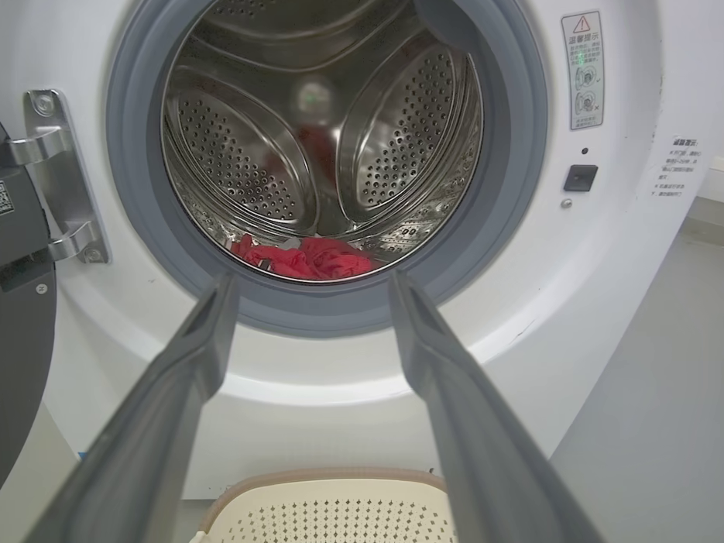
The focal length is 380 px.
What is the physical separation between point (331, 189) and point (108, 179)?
1.545 feet

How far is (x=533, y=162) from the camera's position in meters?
0.317

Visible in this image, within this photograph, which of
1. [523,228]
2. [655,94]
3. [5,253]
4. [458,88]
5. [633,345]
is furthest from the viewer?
[633,345]

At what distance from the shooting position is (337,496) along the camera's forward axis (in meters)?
0.452

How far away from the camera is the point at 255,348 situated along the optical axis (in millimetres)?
391

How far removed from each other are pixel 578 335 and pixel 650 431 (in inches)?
18.33

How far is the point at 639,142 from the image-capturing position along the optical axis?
0.307 meters

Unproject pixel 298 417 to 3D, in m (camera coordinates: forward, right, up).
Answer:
(0.425, -0.072, -0.164)

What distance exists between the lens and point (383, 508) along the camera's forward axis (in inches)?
18.43

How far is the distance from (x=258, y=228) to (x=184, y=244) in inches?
15.85

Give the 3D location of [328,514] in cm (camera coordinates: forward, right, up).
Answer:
(46.6, -4.1, -29.6)

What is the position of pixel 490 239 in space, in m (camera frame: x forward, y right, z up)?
(0.353, 0.113, 0.028)

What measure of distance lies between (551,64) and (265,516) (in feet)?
1.740

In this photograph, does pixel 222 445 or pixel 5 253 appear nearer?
pixel 5 253

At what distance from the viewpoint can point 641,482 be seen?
2.048 ft

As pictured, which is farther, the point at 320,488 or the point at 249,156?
the point at 249,156

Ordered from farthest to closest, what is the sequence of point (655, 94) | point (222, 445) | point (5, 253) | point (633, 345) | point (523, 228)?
point (633, 345), point (222, 445), point (523, 228), point (655, 94), point (5, 253)

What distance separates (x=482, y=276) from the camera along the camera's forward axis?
14.88 inches

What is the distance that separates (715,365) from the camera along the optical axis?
0.852 metres

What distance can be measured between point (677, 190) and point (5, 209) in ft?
1.645

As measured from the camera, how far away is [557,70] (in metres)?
0.282

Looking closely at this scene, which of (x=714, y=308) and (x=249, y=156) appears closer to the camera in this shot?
(x=249, y=156)

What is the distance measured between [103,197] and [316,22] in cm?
43.9
